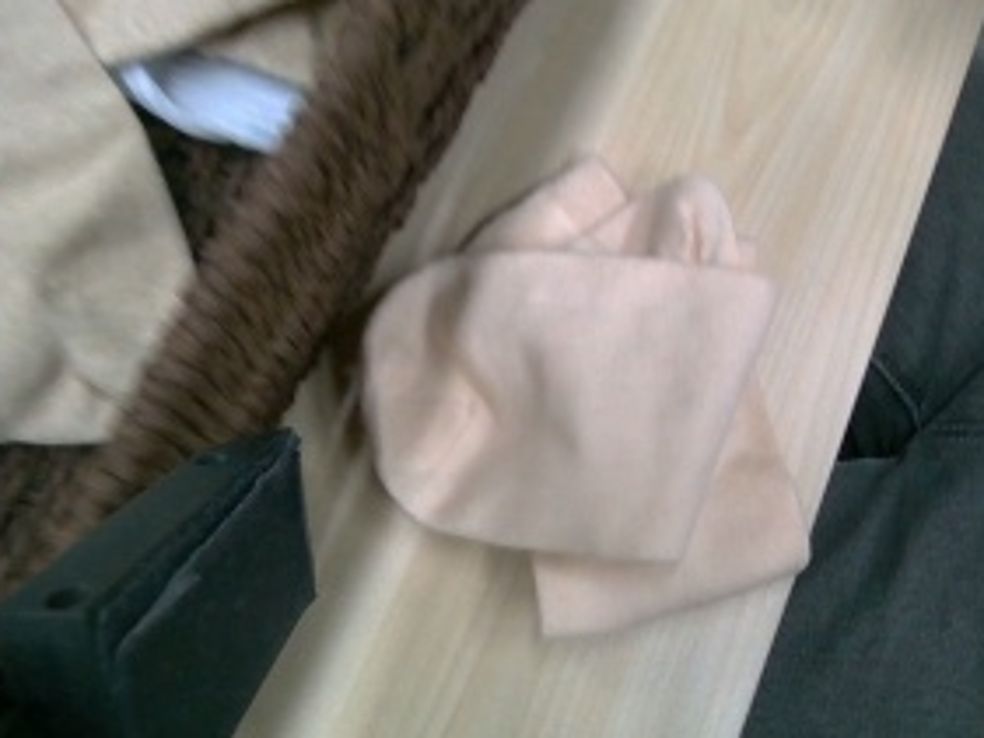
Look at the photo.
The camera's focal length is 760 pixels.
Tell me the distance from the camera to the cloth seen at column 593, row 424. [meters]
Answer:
About 0.198 metres
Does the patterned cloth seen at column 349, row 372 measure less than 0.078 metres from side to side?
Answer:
Patterned cloth not visible
